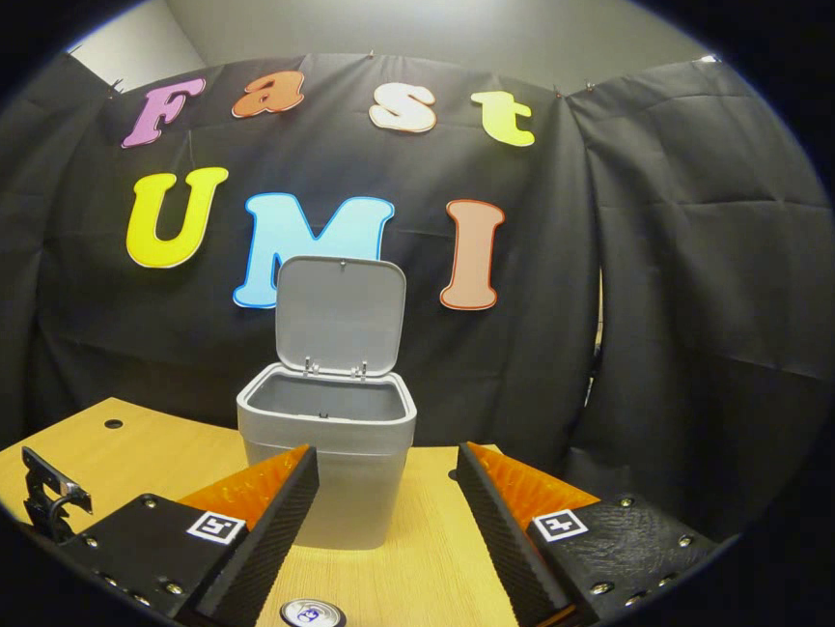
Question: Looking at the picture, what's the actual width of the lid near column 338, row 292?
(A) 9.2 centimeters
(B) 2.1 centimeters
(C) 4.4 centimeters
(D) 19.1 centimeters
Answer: D

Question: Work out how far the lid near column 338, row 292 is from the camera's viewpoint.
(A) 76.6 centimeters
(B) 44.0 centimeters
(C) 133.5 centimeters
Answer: B

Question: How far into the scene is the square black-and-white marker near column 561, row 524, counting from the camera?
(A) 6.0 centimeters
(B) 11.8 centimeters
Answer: A

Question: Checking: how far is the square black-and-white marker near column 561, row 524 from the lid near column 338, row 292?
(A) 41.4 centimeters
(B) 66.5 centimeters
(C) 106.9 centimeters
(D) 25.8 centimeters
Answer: A

